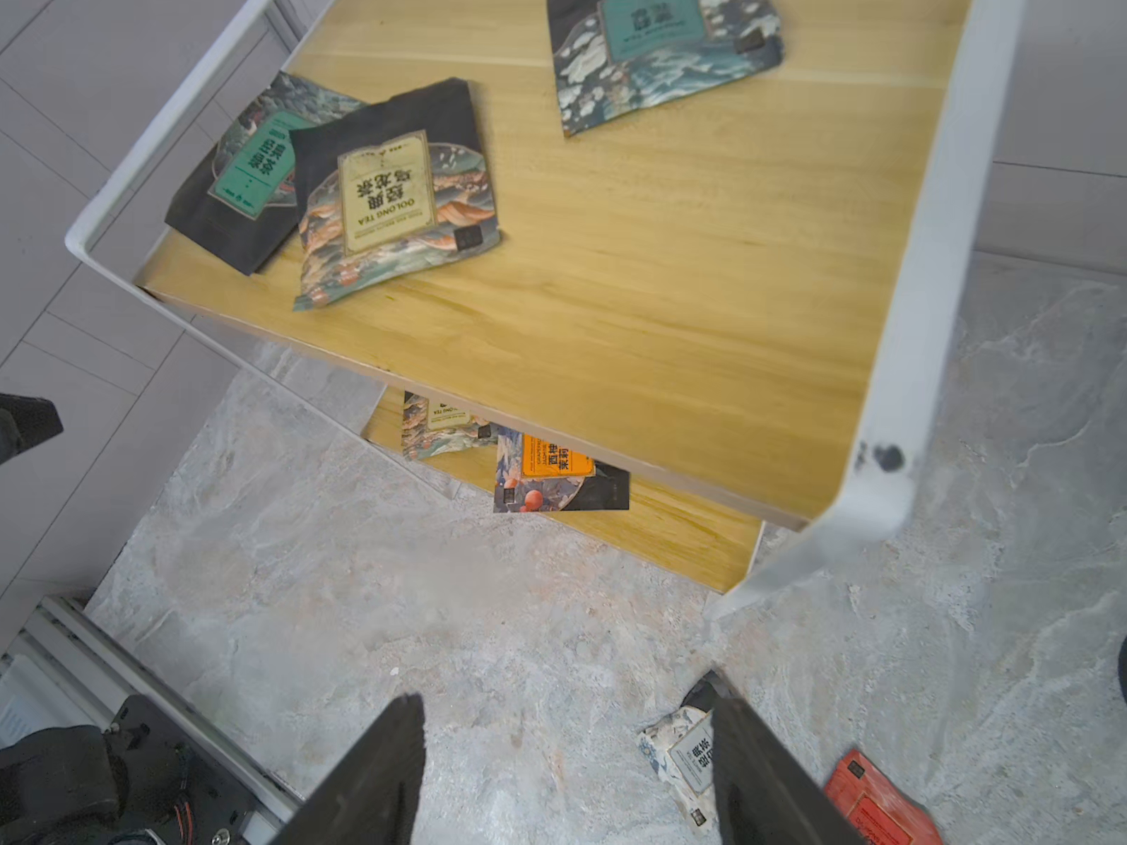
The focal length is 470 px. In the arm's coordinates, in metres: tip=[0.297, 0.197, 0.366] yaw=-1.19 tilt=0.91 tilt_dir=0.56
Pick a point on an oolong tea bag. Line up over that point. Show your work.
Oolong tea bag: at (395, 184)
Spot straight below the gripper: (662, 687)
Error right in the picture ≈ -0.069 m
Error up in the picture ≈ 0.168 m
Picture right, in the arm's axes = (cos(yaw), sin(yaw)) = (cos(-1.19), sin(-1.19)) = (0.372, -0.928)
Picture up, in the arm's axes = (-sin(yaw), cos(yaw)) = (0.928, 0.372)
Move = error right × picture right + error up × picture up = -0.069 × (0.372, -0.928) + 0.168 × (0.928, 0.372) = (0.130, 0.127) m
Target = tip + move = (0.297, 0.197) + (0.130, 0.127) = (0.427, 0.324) m
Length of the move = √(0.130² + 0.127²) = 0.182 m
Lined up already (within 0.02 m)? 0.182 ≥ 0.02, so no
